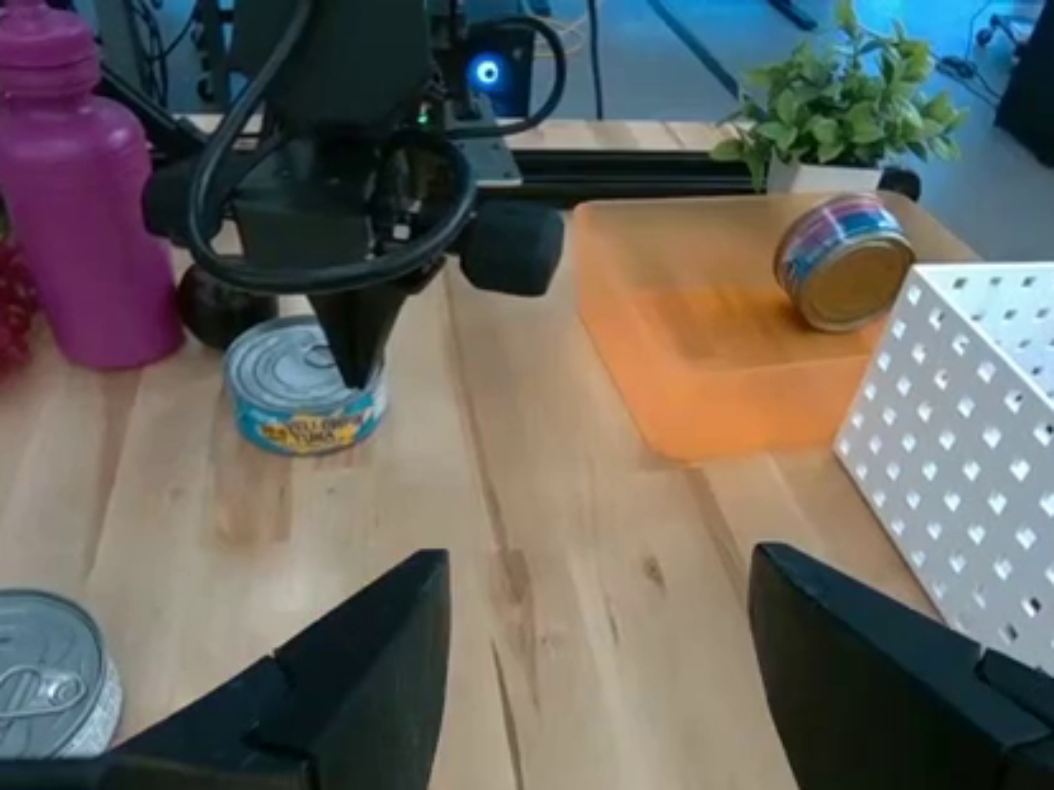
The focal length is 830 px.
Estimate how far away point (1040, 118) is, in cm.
307.7
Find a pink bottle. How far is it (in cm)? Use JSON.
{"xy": [67, 148], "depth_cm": 39.2}
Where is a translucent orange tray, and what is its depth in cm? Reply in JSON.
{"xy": [737, 382], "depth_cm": 42.5}
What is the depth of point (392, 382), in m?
0.49
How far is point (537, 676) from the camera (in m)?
0.35
